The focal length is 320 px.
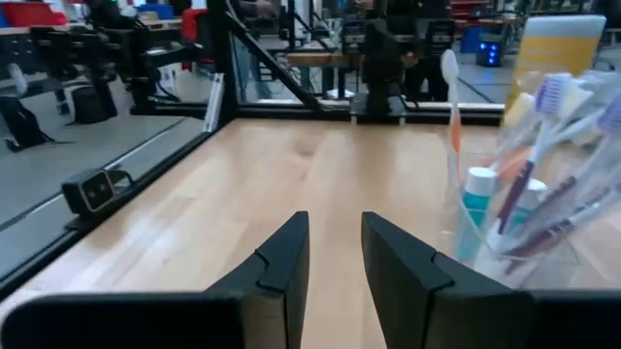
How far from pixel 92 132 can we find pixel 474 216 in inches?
152.48

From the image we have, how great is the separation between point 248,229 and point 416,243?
0.316 meters

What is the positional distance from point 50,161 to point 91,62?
8.719 feet

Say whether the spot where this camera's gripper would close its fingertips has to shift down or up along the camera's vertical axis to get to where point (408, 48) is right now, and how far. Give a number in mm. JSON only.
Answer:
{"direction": "up", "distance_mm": 212}

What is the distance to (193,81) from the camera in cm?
387.5

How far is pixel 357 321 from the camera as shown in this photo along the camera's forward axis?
0.260m

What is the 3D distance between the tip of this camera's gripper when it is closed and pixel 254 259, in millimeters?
45

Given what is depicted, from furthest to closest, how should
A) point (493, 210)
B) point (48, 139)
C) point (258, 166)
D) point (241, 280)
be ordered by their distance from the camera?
point (48, 139)
point (258, 166)
point (493, 210)
point (241, 280)

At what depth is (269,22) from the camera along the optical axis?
2.161 metres

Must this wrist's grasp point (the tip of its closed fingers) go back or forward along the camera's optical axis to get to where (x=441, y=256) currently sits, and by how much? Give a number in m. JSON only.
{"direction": "back", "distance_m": 0.037}

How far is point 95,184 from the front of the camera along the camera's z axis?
1.295 ft

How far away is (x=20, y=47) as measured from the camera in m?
3.071

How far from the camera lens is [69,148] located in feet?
9.444

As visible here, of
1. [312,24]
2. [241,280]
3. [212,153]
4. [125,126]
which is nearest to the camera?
[241,280]

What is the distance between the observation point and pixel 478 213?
28.3 centimetres

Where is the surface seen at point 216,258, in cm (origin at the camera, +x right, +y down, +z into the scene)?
(-9.7, 9.1, 33.2)

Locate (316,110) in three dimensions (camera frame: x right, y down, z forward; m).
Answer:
(0.020, -0.146, 0.740)

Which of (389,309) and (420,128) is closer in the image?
(389,309)

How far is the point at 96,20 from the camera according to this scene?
0.661 m

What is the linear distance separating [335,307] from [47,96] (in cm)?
457.7

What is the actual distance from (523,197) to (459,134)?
0.114 meters

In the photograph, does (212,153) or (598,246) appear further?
(212,153)

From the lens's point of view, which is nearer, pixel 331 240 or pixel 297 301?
pixel 297 301

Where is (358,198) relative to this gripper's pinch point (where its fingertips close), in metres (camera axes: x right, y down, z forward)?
(0.058, 0.017, 0.323)

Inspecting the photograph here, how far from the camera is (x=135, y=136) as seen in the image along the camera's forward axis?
3156mm

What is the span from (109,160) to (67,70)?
7.537 ft

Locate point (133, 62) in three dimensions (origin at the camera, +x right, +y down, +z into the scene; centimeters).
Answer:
(-43.2, -27.1, 77.0)
